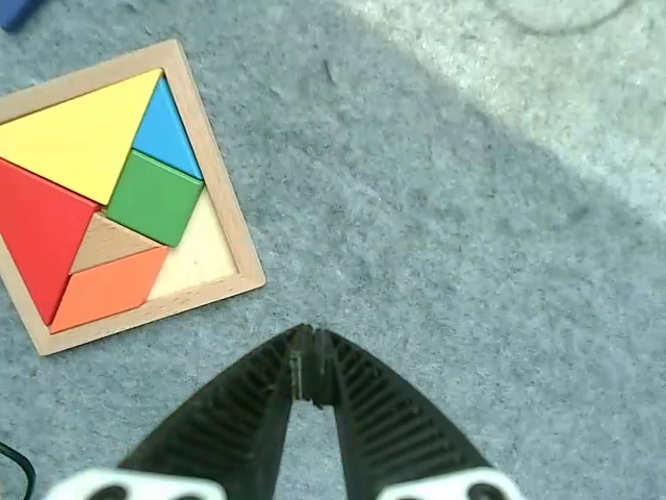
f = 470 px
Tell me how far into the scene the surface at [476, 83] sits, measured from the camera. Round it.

Somewhere near 9 inches.

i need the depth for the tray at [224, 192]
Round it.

Around 9 inches.

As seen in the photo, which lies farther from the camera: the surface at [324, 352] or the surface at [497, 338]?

It would be the surface at [497, 338].

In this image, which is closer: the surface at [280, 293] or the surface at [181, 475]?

The surface at [181, 475].

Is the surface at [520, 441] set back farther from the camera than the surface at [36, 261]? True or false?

true

